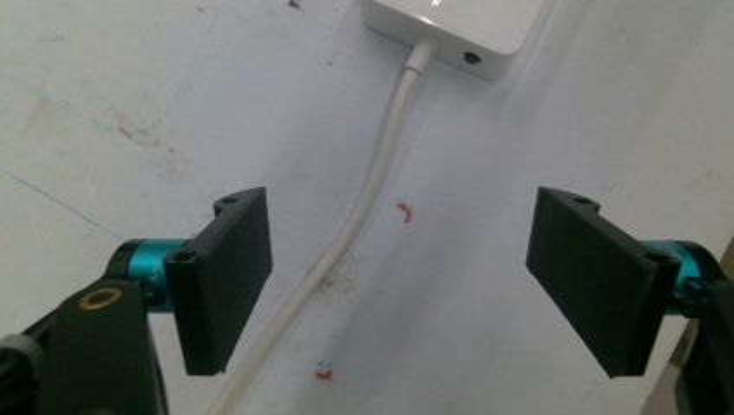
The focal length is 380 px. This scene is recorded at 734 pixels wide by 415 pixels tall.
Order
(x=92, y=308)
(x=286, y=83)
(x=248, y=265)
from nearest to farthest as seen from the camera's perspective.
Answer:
(x=92, y=308), (x=248, y=265), (x=286, y=83)

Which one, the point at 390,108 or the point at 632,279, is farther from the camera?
the point at 390,108

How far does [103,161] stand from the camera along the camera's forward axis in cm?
22.2

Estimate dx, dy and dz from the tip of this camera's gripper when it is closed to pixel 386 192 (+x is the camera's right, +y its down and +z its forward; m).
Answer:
(0.001, -0.015, 0.088)

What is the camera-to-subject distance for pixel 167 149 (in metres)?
0.22

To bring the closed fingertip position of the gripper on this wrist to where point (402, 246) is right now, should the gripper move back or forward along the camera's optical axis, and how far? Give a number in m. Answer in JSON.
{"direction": "forward", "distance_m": 0.084}

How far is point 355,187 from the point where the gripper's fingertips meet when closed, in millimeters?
93

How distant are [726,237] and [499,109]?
0.408 ft

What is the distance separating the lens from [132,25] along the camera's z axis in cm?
22.7

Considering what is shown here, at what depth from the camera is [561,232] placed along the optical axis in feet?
0.32

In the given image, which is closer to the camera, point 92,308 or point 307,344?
point 92,308

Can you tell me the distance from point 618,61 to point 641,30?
21 mm

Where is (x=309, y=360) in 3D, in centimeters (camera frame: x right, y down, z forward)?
(-3.1, 8.1, 19.8)

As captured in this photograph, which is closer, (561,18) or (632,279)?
(632,279)

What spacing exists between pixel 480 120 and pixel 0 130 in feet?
0.95

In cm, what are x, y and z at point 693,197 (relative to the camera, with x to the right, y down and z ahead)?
(16.0, -0.5, 18.3)

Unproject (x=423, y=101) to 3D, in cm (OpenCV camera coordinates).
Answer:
(3.0, -5.8, 20.2)

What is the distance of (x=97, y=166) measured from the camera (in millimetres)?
222

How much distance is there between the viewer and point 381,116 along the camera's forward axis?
204mm

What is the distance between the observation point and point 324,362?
0.20 m

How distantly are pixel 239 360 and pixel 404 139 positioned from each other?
149 mm

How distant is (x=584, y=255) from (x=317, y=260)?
0.458 ft

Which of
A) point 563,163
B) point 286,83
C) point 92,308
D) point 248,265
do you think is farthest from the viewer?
point 286,83

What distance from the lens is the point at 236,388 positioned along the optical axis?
0.659ft

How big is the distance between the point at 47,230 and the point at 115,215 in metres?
0.04

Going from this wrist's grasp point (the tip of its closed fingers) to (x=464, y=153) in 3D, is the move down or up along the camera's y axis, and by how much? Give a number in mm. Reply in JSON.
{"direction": "up", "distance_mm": 36}

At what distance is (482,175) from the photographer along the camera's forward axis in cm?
19.6
